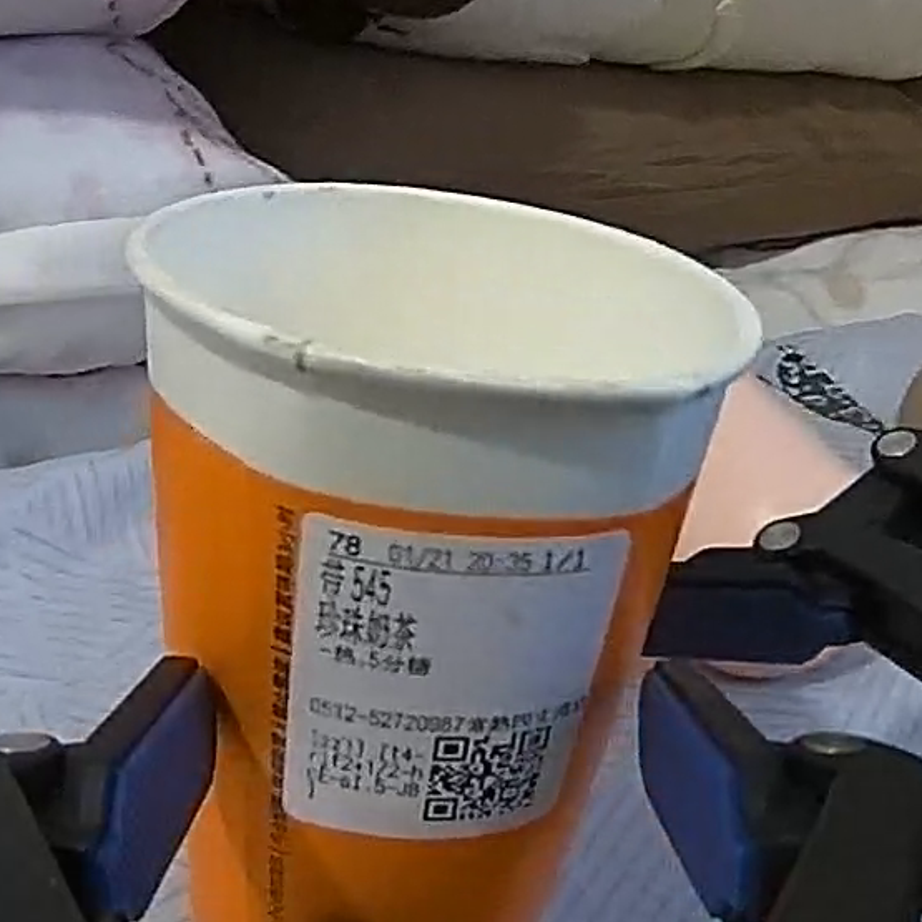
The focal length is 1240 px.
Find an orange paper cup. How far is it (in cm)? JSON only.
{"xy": [426, 416], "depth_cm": 12.5}
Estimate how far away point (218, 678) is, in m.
0.148
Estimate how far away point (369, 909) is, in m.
0.155
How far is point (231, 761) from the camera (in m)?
0.152
